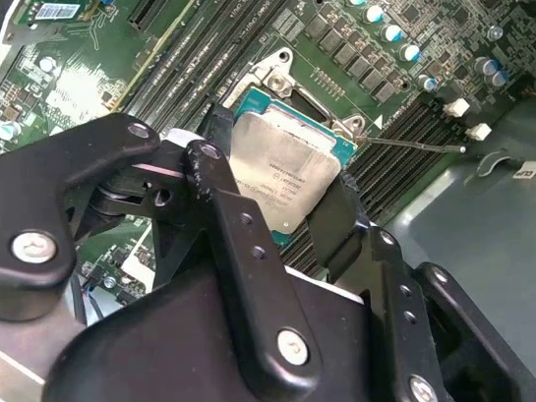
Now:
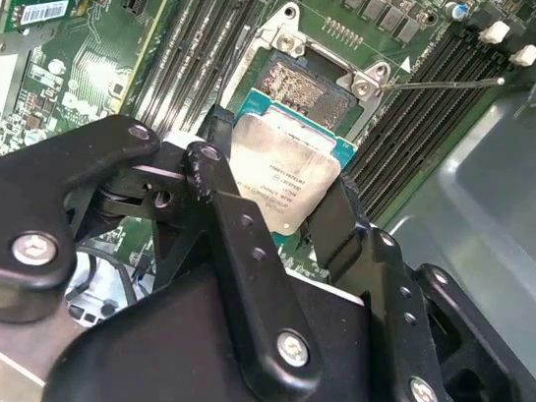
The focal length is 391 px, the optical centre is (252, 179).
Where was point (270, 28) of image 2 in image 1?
[264, 67]
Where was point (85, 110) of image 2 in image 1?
[68, 111]
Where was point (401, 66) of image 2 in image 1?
[374, 122]
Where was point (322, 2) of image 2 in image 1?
[313, 53]
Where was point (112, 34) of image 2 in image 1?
[111, 44]
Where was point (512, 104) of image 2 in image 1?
[464, 172]
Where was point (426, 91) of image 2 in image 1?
[392, 149]
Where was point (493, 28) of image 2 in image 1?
[456, 103]
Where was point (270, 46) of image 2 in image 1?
[261, 83]
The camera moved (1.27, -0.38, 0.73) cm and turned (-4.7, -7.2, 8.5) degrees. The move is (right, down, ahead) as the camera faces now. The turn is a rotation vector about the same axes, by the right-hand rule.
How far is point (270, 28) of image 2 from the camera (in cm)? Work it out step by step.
Match in image 1: (264, 67)
Lens distortion: small
With the camera's turn undone = (264, 67) rotated by (4.7, 7.2, -8.5) degrees = (295, 26)
Parallax in x = 295 - 270 = 25 px
Pixels from centre = 295 - 252 = 43 px
Depth = (focal length * move right - pixels from centre * move ahead) / parallax = (391 * 1.27 - 43 * 0.73) / 25 = (496.57 - 31.39) / 25 = 465.18 / 25 = 18.6 cm
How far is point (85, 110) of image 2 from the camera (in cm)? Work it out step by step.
Match in image 1: (68, 111)
Lens distortion: small
With the camera's turn undone = (68, 111) rotated by (4.7, 7.2, -8.5) degrees = (113, 105)
Parallax in x = 113 - 85 = 28 px
Pixels from centre = 113 - 252 = -139 px
Depth = (focal length * move right - pixels from centre * move ahead) / parallax = (391 * 1.27 - (-139) * 0.73) / 28 = (496.57 - (-101.47)) / 28 = 598.04 / 28 = 21.4 cm
